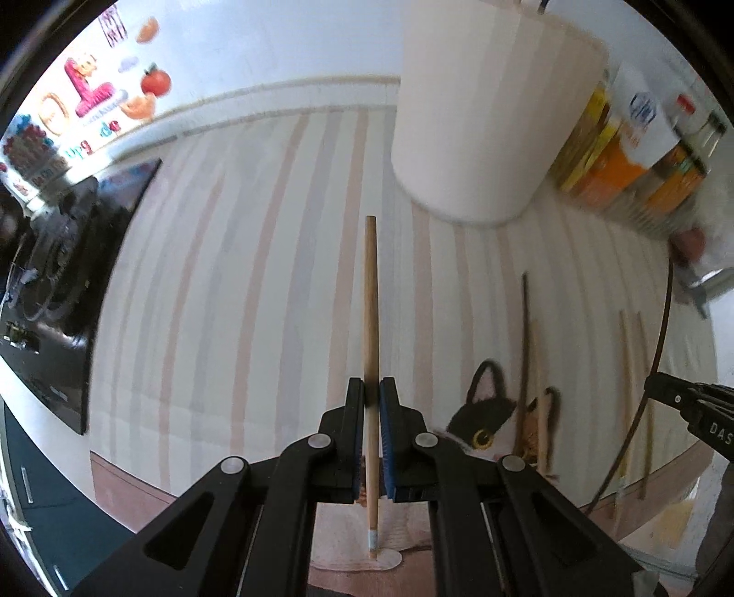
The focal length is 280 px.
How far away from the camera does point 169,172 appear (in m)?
0.28

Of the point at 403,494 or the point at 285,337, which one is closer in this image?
the point at 403,494

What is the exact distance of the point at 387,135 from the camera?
0.945 ft

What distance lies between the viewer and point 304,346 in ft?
0.71

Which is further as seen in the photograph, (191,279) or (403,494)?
(191,279)

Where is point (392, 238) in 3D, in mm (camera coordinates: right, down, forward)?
(21, -66, 245)

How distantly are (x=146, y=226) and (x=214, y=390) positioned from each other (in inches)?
8.96

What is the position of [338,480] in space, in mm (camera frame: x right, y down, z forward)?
(-8, 43, 63)

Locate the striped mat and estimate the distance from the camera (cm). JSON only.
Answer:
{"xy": [220, 294], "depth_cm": 22.9}

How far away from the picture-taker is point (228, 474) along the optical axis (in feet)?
0.18

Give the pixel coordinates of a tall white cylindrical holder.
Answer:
[486, 115]

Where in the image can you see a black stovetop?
(60, 285)

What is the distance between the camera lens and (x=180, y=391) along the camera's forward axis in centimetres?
20.2

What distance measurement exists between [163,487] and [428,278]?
31.4cm

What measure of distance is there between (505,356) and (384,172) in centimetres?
21.5

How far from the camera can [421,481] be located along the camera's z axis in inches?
2.47

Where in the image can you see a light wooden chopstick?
(370,303)

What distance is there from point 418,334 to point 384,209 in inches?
4.82

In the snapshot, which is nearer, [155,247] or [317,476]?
[317,476]

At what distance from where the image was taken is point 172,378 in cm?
20.5

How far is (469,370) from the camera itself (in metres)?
0.21
